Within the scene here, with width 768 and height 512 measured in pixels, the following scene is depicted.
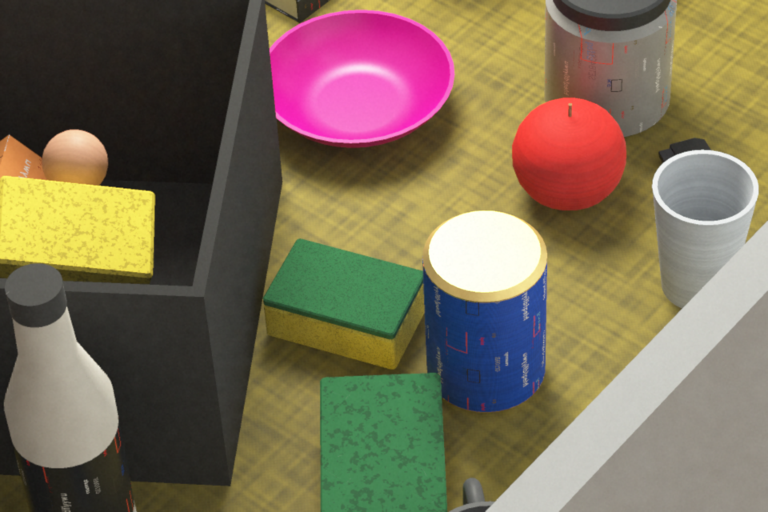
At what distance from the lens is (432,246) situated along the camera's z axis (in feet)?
4.573

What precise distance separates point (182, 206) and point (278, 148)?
0.076 metres

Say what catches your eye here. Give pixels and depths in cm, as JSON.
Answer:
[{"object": "sponge", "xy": [345, 303], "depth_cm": 146.6}, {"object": "cup", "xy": [700, 199], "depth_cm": 149.2}]

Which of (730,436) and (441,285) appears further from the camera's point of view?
(441,285)

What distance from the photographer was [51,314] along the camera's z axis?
3.999 ft

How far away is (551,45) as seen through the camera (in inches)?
61.96

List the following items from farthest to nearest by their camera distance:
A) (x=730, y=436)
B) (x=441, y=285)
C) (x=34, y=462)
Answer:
1. (x=441, y=285)
2. (x=34, y=462)
3. (x=730, y=436)

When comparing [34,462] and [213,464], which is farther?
[213,464]

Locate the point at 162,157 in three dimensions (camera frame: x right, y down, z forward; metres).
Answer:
(-0.149, -0.066, 1.575)

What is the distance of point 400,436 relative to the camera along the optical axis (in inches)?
54.90

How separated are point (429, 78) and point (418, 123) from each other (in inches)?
2.61

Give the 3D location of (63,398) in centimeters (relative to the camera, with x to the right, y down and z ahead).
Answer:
(-17.2, 7.6, 125.6)

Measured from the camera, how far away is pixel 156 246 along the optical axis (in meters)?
1.551

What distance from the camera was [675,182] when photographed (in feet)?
4.843

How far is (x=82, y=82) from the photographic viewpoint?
1.531 metres

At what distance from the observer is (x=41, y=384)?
1251 millimetres

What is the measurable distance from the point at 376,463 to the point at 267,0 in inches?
18.29

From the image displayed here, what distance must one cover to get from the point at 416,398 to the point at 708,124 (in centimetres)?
33.6
